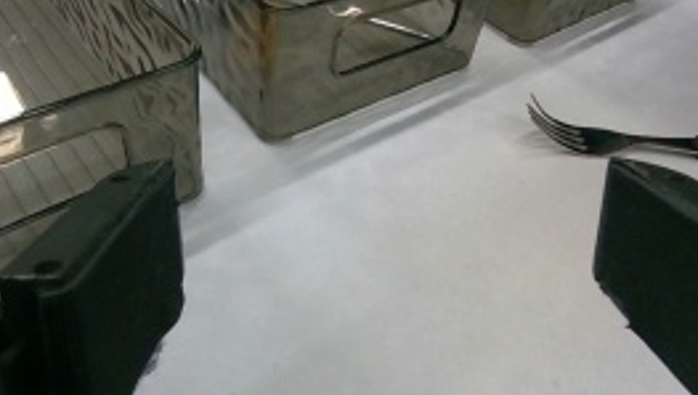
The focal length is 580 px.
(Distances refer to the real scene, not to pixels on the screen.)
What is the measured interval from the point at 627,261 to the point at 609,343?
6.32 inches

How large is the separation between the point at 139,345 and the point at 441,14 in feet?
0.960

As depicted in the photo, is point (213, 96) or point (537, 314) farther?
point (213, 96)

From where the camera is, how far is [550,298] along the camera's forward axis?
0.246 metres

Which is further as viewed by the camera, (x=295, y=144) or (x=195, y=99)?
(x=295, y=144)

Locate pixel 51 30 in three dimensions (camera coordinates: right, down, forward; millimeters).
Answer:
(-172, -97, 324)

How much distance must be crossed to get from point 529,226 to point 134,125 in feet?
0.588

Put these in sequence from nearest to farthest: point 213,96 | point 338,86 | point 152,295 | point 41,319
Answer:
point 41,319 < point 152,295 < point 338,86 < point 213,96

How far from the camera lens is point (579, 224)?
10.91 inches

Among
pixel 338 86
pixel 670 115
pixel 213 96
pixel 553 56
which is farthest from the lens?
pixel 553 56

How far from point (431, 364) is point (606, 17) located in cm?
32.5

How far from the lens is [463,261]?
25.4 centimetres

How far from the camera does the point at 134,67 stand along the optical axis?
10.52 inches

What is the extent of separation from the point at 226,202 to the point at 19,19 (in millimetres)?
187

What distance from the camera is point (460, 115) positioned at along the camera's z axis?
323 mm

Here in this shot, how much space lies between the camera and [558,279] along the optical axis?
0.253 meters

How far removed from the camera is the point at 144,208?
8.3 cm

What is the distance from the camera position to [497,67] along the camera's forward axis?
14.12 inches

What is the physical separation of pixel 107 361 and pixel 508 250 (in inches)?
8.43

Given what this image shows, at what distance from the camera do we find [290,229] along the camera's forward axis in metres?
0.254

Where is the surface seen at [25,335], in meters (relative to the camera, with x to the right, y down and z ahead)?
(-0.037, 0.015, 0.066)

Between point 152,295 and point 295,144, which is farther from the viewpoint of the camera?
point 295,144

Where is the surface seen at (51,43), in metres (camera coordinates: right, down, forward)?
(-0.167, -0.087, 0.316)
